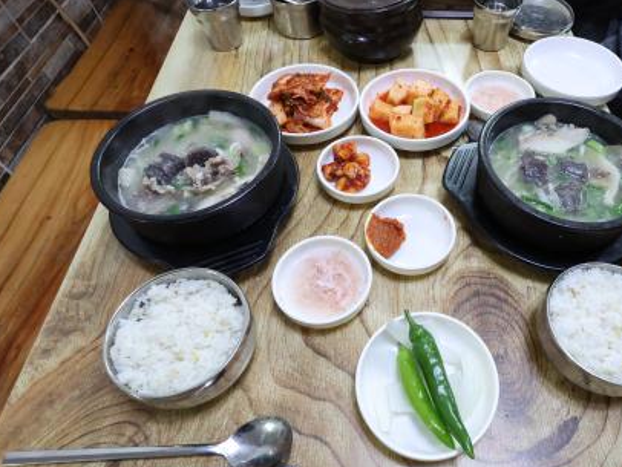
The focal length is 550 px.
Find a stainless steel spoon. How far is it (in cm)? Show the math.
Position in the image: (236, 449)
Edges: (3, 461), (291, 443)
Size in the image = sqrt((291 - 3)**2 + (461 - 443)**2) = 289 px
Physical size ~ 19.6 cm
Distance = focal length * physical size / size in the image = 550 * 19.6 / 289 = 37.3 cm
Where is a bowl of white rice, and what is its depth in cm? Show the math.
Position in the image: (180, 339)
Edges: (111, 380), (245, 299)
Size in the image = sqrt((245 - 111)**2 + (380 - 299)**2) = 157 px
Physical size ~ 11.5 cm
Distance = focal length * physical size / size in the image = 550 * 11.5 / 157 = 40.3 cm
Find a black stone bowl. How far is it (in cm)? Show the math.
Position in the image: (207, 216)
Edges: (89, 167), (282, 170)
Size in the image = sqrt((282 - 89)**2 + (170 - 167)**2) = 193 px
Physical size ~ 16.5 cm
Distance = focal length * physical size / size in the image = 550 * 16.5 / 193 = 47.0 cm
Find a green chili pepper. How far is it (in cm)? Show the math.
Position in the image: (438, 382)
Edges: (408, 311), (471, 457)
Size in the image = sqrt((471 - 408)**2 + (457 - 311)**2) = 159 px
Physical size ~ 11.3 cm
Distance = focal length * physical size / size in the image = 550 * 11.3 / 159 = 39.1 cm
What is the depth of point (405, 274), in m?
0.47
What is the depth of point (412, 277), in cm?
47.5
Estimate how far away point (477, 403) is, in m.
0.40
